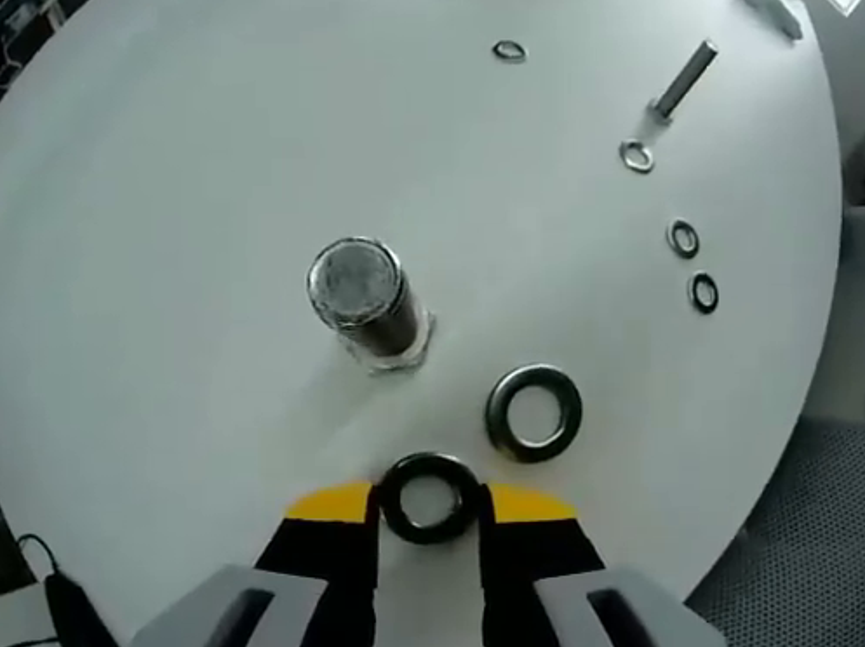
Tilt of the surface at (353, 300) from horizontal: 5 deg
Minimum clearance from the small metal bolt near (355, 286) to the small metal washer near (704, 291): 11.9cm
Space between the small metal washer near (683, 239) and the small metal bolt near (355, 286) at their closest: 11.8cm
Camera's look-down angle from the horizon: 81 deg
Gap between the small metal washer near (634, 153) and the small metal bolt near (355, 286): 12.5cm
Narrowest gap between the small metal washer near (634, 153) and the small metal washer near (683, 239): 2.8cm
